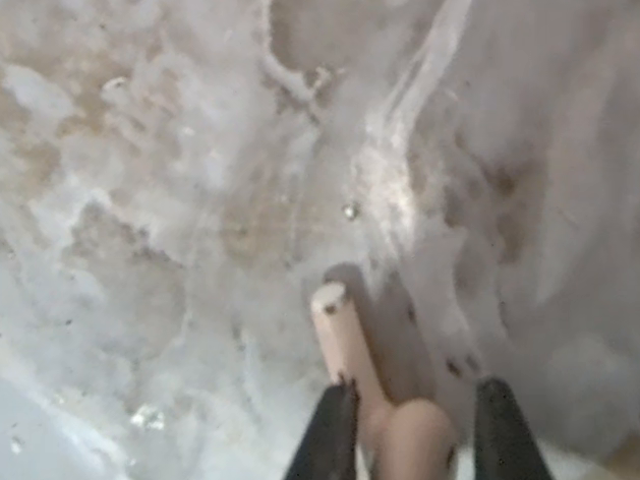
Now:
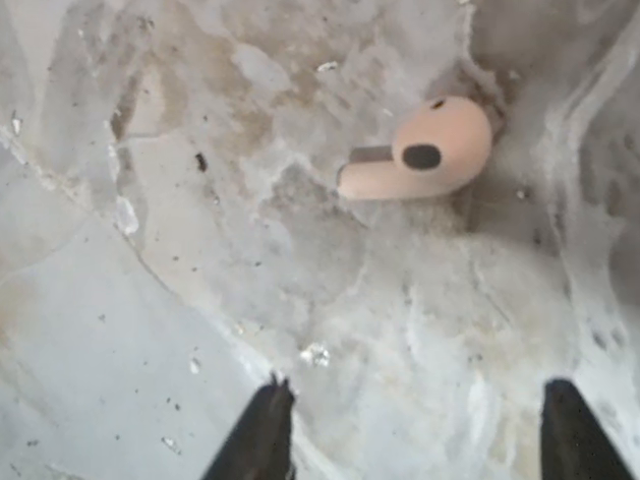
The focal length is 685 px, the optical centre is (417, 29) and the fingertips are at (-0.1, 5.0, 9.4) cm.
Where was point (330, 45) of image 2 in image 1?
[112, 57]
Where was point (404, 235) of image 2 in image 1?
[227, 272]
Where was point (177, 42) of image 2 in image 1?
out of view
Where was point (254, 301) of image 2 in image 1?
[71, 364]
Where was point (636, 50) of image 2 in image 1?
[456, 32]
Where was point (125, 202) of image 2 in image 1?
out of view
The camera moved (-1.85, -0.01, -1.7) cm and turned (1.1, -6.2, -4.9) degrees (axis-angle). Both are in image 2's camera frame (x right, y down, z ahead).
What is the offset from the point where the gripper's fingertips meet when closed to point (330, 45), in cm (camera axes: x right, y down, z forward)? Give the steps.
In image 1: (112, 57)
Lens distortion: small
Without the rotation = (112, 57) rotated by (-1.1, 6.2, 4.9) degrees = (195, 47)
Shift in x = 195 - 330 = -135 px
Pixels from centre = 195 - 417 = -222 px
Depth = (focal length * move right - pixels from centre * move ahead) / shift = (685 * (-1.85) - (-222) * (-1.7)) / (-135) = (-1267.25 - 377.4) / (-135) = -1644.65 / (-135) = 12.2 cm
Right of the camera = (x - centre x) * depth / focal length = (330 - 417) * 12.2 / 685 = -1.5 cm
Down from the camera = (y - centre y) * depth / focal length = (45 - 29) * 12.2 / 685 = 0.3 cm
Offset = (right, down, depth) - fingertips = (-1.5, 0.3, 12.2) - (-0.1, 5.0, 9.4) = (-1.4, -4.7, 2.8) cm
Between the fingers? no
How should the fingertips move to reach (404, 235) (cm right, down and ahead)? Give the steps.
In image 1: (227, 272)
Lens distortion: small
Without the rotation = (227, 272) rotated by (-1.1, 6.2, 4.9) degrees = (284, 267)
Shift in x = 284 - 404 = -120 px
Pixels from centre = 284 - 417 = -133 px
Depth = (focal length * move right - pixels from centre * move ahead) / shift = (685 * (-1.85) - (-133) * (-1.7)) / (-120) = (-1267.25 - 226.1) / (-120) = -1493.35 / (-120) = 12.4 cm
Right of the camera: about -0.2 cm
Down from the camera: about 3.5 cm
Offset = (right, down, depth) - fingertips = (-0.2, 3.5, 12.4) - (-0.1, 5.0, 9.4) = (-0.1, -1.5, 3.0) cm
Between the fingers? no
